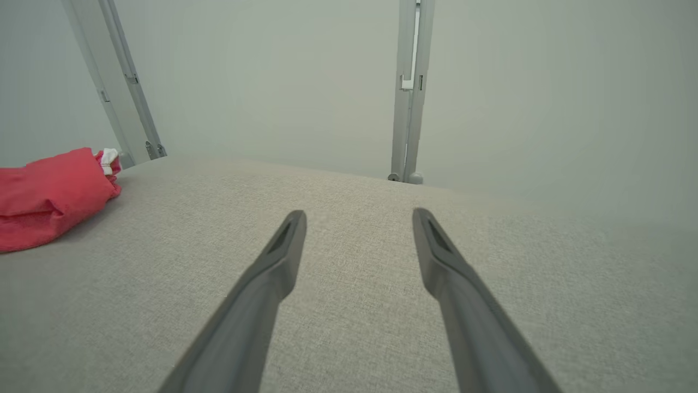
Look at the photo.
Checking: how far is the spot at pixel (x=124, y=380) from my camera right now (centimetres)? Roughly 19.0 centimetres.
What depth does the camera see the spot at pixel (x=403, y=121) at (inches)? Roughly 28.4 inches.
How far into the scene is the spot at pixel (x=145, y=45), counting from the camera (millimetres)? Roughly 889 millimetres.
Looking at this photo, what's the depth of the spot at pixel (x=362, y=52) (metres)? Roughly 0.671 metres.
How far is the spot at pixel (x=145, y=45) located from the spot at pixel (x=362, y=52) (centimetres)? Roughly 77.6 centimetres.
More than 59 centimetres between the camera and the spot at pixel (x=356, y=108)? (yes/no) Yes.
